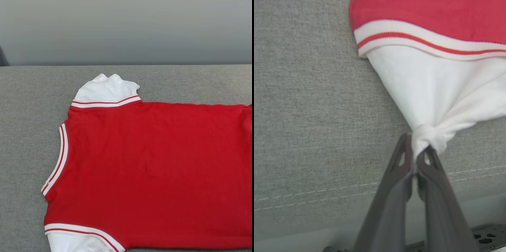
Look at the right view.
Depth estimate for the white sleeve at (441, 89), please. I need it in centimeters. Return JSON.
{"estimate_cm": 13.0}

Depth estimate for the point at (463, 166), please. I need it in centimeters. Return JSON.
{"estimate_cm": 16.4}

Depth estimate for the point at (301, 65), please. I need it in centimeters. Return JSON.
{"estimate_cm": 14.0}

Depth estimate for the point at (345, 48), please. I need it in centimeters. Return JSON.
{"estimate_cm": 14.6}

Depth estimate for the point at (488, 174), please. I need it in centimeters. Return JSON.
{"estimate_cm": 17.5}

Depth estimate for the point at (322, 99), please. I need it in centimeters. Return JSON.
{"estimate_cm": 14.0}

